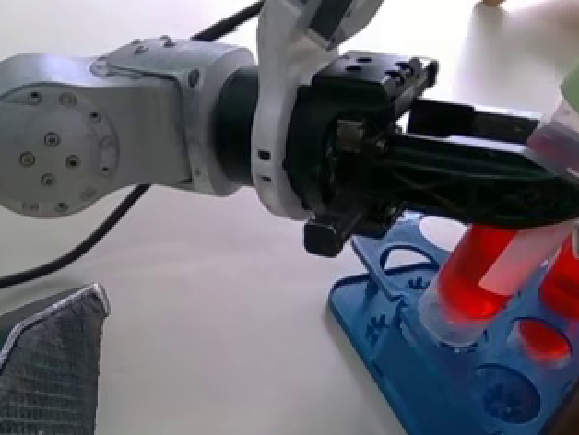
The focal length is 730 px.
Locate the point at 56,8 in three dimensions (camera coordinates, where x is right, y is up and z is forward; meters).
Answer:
(-0.164, 0.147, 0.516)

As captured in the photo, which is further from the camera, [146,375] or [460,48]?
[460,48]

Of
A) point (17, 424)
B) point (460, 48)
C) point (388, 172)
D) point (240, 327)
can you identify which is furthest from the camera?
point (460, 48)

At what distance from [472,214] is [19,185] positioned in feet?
0.524

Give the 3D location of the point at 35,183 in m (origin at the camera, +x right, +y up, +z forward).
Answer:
(-0.091, 0.012, 0.262)

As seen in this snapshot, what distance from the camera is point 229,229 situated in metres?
0.371

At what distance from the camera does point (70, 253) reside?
0.327 m

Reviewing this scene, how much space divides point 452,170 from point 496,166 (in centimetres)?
1.4

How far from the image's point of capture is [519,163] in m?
0.239

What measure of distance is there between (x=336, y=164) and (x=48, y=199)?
10.6 centimetres

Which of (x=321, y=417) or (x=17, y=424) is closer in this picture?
(x=17, y=424)

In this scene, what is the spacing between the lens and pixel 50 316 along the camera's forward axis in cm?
8.6

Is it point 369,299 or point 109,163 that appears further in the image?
point 369,299

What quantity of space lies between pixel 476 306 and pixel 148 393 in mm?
131

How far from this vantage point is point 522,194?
0.786ft

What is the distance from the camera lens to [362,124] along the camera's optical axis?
247 millimetres

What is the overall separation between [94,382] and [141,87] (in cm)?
17.9

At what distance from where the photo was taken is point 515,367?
11.01 inches

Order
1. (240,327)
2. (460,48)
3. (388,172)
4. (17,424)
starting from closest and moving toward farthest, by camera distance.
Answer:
1. (17,424)
2. (388,172)
3. (240,327)
4. (460,48)

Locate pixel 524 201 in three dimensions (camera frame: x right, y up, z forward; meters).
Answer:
(0.077, 0.005, 0.241)

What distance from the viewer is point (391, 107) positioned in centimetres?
24.6

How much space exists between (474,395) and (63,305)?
20.9 centimetres

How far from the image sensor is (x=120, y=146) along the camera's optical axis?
26.8 centimetres
